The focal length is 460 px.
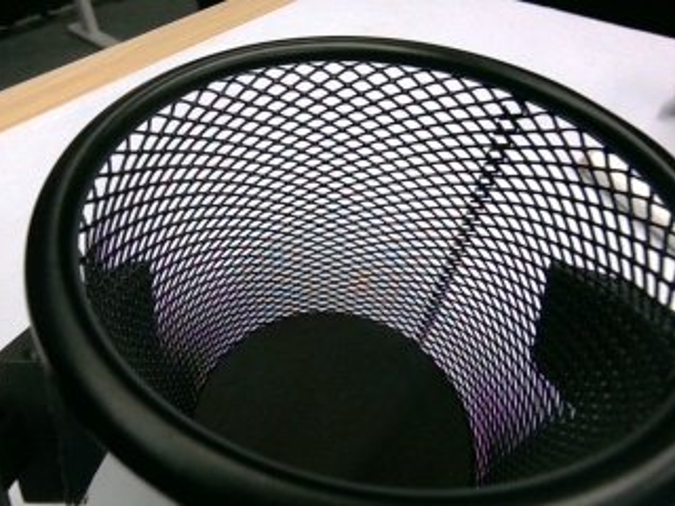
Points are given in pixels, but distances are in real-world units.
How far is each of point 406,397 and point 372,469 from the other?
28 mm

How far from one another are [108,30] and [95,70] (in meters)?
1.80

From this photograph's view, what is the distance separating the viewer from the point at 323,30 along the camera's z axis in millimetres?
380

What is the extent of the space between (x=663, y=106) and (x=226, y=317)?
0.34 m

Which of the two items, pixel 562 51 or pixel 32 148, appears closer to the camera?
pixel 32 148

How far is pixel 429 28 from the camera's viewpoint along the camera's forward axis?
389 millimetres

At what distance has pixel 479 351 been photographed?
5.53 inches

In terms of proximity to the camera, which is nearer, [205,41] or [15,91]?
[15,91]

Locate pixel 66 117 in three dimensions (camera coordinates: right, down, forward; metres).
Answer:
(-0.174, -0.088, 0.281)

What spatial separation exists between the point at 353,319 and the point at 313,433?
4.7cm

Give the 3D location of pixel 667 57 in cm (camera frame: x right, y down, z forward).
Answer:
(25.5, -15.2, 37.2)

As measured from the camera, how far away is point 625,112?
318 mm

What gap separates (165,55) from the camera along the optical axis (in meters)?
0.34

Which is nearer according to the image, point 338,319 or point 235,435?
point 235,435

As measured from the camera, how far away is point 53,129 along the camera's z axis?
27.2 centimetres

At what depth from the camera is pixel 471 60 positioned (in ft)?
0.37

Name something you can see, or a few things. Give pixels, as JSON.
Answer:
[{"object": "mesh cup", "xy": [387, 285]}]

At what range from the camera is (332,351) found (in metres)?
0.16
